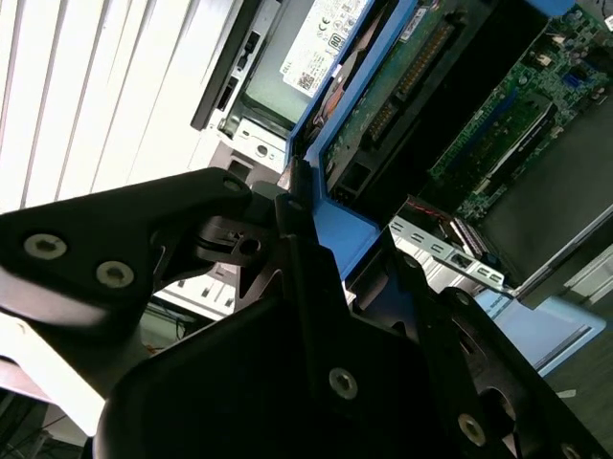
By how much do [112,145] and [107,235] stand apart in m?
0.46

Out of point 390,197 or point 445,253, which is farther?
point 445,253

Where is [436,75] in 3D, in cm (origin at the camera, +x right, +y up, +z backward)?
(3.9, 4.5, -11.2)

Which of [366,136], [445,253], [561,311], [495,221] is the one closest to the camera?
[366,136]

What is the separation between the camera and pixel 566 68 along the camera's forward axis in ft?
1.30

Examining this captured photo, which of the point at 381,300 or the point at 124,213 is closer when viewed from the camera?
the point at 124,213

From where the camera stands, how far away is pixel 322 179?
0.14 m

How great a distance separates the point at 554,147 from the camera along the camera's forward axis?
434 millimetres

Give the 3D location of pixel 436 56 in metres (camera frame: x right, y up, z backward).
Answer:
(0.038, 0.050, -0.111)

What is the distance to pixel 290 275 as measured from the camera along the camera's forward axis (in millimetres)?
87

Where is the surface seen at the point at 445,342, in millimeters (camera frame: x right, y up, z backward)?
(33, -27, -89)

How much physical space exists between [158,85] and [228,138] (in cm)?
20.3

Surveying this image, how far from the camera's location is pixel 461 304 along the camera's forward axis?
11.6cm

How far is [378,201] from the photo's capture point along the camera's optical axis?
13.4cm

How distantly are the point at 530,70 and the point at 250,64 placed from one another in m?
0.31

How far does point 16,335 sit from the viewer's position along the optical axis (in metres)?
0.07

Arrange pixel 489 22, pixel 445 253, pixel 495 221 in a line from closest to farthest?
pixel 489 22 → pixel 445 253 → pixel 495 221

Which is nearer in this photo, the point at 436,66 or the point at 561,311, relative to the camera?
the point at 436,66

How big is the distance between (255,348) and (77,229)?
0.04 metres

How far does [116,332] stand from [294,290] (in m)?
0.04

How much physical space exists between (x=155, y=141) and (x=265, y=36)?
0.26 m

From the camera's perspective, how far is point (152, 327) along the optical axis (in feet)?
5.08

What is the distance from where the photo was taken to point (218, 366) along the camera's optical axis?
6.5cm
